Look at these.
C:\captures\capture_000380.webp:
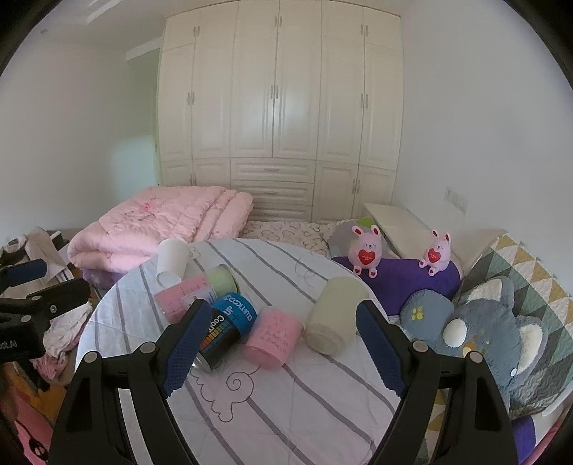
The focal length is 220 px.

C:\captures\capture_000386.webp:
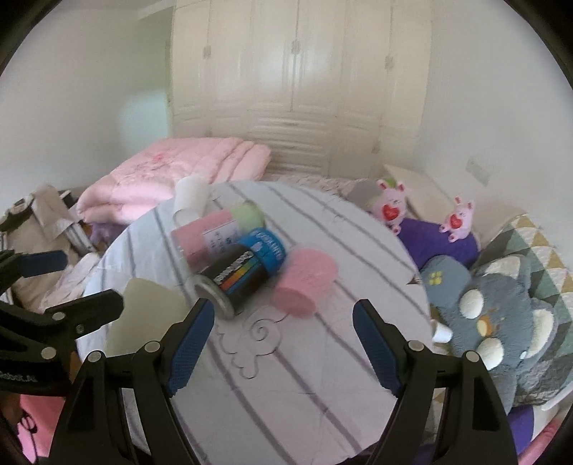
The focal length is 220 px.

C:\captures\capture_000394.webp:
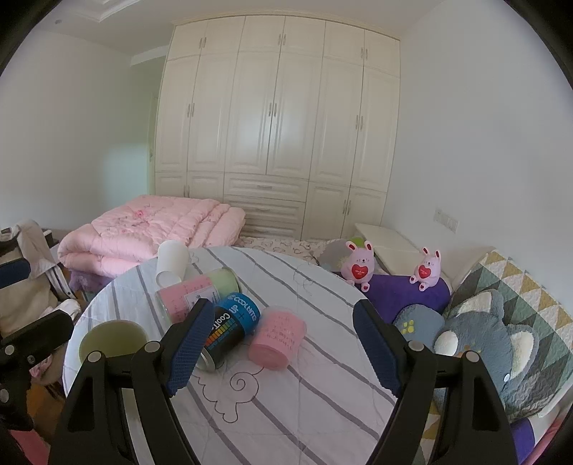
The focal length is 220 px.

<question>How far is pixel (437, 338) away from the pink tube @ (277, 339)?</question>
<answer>25.0 inches</answer>
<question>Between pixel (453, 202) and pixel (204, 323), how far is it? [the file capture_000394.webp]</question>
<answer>55.8 inches</answer>
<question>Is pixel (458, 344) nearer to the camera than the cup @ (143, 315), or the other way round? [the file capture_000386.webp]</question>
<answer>The cup @ (143, 315)</answer>
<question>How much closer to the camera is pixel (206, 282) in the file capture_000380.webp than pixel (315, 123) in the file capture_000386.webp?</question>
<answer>54.2 inches</answer>
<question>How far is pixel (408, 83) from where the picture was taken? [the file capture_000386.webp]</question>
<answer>50.4 inches</answer>
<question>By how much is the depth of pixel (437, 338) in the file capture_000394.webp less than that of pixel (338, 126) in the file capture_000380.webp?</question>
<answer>45.0 inches</answer>
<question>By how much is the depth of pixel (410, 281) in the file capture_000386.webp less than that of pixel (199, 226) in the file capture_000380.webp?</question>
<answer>31.0 inches</answer>
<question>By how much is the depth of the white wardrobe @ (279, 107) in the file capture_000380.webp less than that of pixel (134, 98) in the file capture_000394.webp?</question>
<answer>18.7 inches</answer>
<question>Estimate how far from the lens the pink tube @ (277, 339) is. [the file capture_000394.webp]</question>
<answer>9.8 inches</answer>
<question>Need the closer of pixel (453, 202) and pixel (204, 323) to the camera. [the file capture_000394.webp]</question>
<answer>Pixel (204, 323)</answer>
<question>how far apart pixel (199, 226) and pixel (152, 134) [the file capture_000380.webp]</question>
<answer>114.6 inches</answer>
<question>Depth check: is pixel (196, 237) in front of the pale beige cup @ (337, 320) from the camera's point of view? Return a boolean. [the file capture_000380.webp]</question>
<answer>False</answer>
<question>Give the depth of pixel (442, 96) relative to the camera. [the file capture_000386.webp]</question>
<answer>42.0 inches</answer>
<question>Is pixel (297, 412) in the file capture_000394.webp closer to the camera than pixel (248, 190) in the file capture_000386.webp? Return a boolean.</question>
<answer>True</answer>
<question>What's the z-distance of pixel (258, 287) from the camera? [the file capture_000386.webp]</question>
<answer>9.9 inches</answer>
